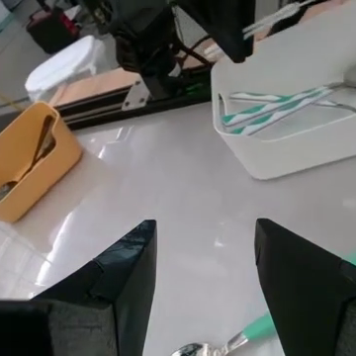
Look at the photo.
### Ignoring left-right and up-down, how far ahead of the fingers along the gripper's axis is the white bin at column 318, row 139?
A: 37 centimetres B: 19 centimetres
B

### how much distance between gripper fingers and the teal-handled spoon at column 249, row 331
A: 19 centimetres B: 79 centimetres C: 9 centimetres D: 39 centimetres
A

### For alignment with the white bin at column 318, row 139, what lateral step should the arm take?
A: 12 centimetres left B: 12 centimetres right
B

